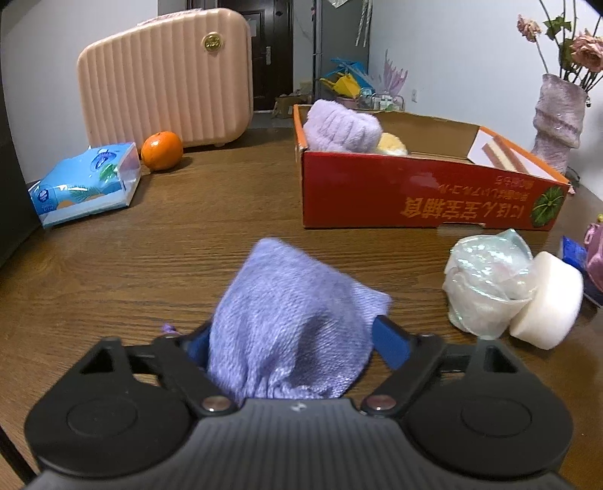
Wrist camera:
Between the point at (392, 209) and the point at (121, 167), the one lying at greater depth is the point at (121, 167).
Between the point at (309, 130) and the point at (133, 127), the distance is 331 millimetres.
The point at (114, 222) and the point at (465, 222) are 367 millimetres apart.
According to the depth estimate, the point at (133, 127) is 373 millimetres from the camera.
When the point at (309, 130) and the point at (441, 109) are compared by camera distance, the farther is the point at (441, 109).
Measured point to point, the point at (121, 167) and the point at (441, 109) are 1569 millimetres apart.
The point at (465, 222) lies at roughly 244 millimetres from the camera.
